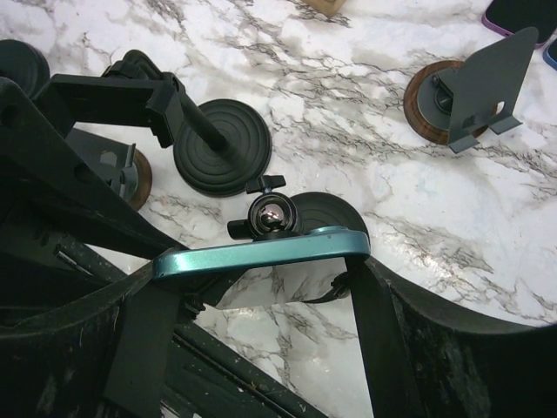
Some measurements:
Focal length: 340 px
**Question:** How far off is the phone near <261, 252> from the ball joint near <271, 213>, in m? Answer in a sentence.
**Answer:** The distance from the ball joint near <271, 213> to the phone near <261, 252> is 0.081 m.

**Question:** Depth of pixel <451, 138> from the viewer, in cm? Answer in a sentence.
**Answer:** Seen from the camera, pixel <451, 138> lies at a depth of 32.8 cm.

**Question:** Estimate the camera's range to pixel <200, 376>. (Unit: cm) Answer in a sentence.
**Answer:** The camera is separated from pixel <200, 376> by 35.9 cm.

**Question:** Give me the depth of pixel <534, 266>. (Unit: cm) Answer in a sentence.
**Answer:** Along the camera's viewing axis, pixel <534, 266> is 33.0 cm out.

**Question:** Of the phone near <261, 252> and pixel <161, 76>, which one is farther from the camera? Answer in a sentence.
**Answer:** Between pixel <161, 76> and the phone near <261, 252>, the one lying at greater depth is pixel <161, 76>.

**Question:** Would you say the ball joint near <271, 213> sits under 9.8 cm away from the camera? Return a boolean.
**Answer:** False

